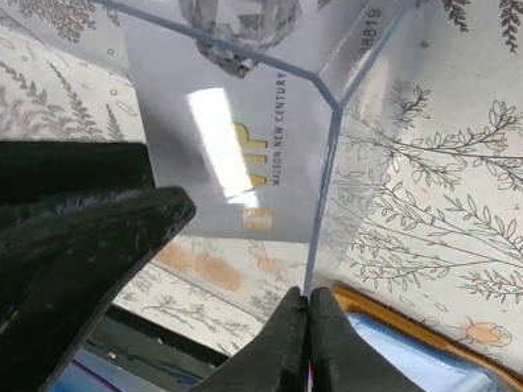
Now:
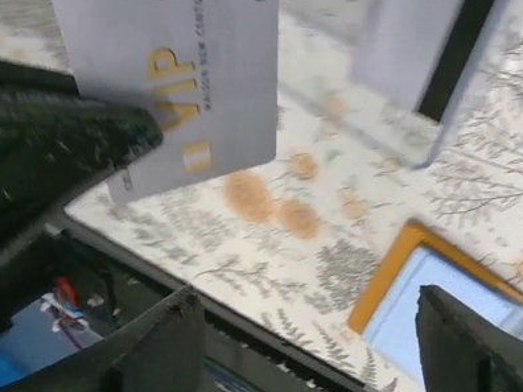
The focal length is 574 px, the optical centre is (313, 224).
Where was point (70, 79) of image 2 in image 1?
moved
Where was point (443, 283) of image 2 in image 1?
[383, 347]
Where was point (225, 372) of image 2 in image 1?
hidden
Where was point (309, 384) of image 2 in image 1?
out of view
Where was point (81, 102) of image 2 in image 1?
moved
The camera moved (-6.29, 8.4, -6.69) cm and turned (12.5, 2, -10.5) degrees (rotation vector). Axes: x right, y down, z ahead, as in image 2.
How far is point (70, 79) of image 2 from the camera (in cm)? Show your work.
Same point in image 1: it moved, so can't triangulate
Depth: about 14.1 cm
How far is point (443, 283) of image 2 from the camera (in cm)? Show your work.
Same point in image 1: (383, 347)
Lens distortion: small
Without the rotation = (383, 347) rotated by (-12.5, -2, 10.5) degrees = (330, 495)
Parallax in y = 495 - 283 = 212 px
Pixels from centre = 495 - 224 = 271 px
Depth = (focal length * move down - pixels from centre * move ahead) / parallax = (574 * 8.4 - 271 * (-6.69)) / 212 = (4821.6 - (-1812.99)) / 212 = 6634.59 / 212 = 31.3 cm
